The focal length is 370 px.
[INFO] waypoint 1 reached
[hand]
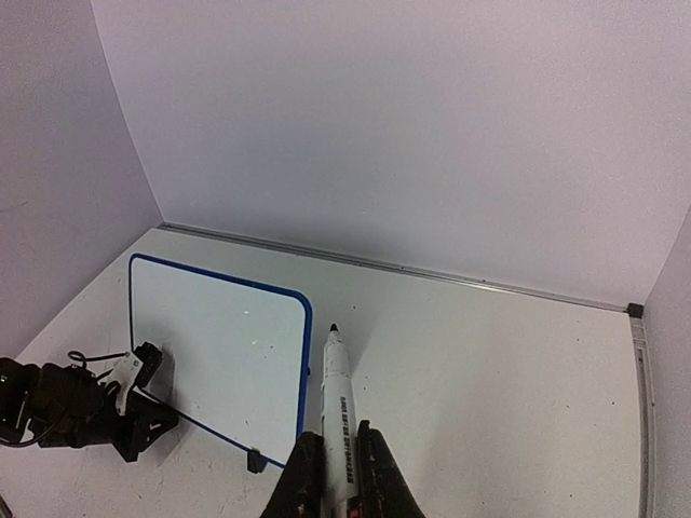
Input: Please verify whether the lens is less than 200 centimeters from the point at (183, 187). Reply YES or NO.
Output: YES
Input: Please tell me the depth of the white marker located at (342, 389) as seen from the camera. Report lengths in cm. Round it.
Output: about 11 centimeters
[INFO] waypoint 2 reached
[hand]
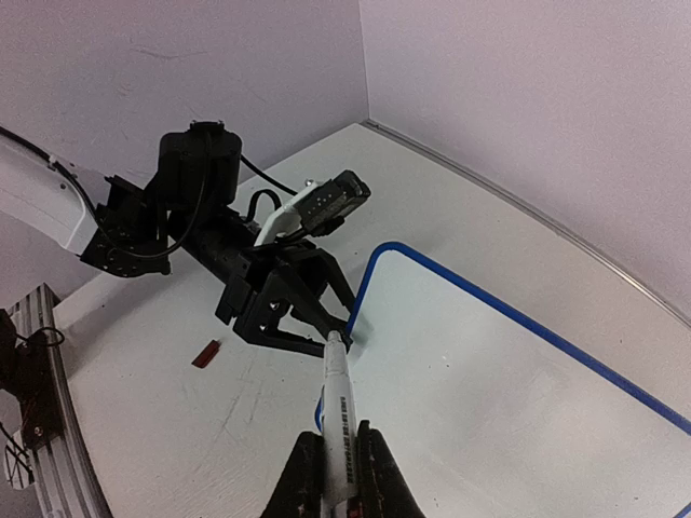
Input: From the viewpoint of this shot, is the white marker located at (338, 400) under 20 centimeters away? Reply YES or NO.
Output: YES
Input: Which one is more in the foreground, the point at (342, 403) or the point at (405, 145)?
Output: the point at (342, 403)
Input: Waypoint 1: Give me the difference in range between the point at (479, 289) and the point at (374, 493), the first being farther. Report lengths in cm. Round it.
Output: about 54 centimeters
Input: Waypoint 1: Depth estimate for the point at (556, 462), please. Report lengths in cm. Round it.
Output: about 35 centimeters
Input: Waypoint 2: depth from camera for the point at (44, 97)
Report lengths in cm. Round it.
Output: about 37 centimeters
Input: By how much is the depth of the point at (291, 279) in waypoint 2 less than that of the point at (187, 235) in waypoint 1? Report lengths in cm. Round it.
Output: 61 centimeters
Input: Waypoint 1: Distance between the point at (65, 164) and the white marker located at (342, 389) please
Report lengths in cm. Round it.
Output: about 88 centimeters
